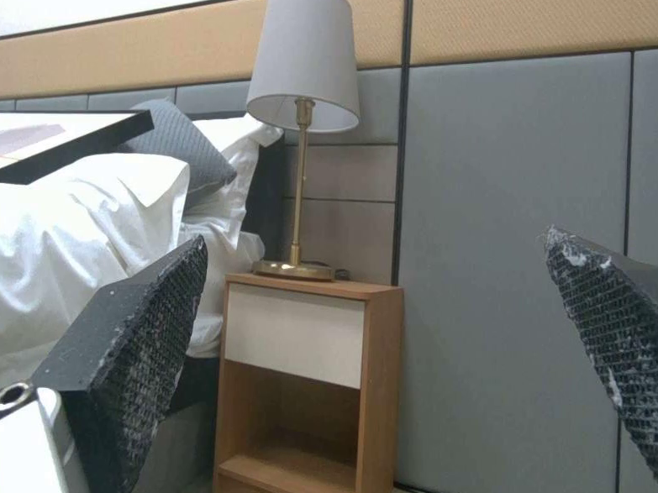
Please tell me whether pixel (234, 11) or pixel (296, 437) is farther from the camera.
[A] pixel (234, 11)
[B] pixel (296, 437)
[A] pixel (234, 11)
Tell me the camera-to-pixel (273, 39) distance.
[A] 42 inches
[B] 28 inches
[A] 42 inches
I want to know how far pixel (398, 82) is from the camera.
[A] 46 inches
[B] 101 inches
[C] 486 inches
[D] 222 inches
[A] 46 inches
